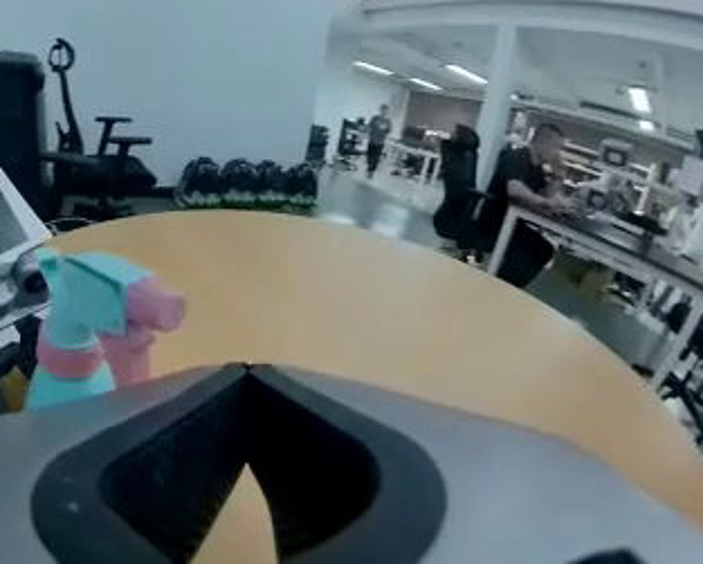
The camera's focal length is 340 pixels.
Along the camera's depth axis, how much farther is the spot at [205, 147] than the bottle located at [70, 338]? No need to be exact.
2.6 m.
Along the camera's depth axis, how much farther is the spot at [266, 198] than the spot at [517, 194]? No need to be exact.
0.7 m.
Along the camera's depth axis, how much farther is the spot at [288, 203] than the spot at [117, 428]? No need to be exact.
3.3 m.
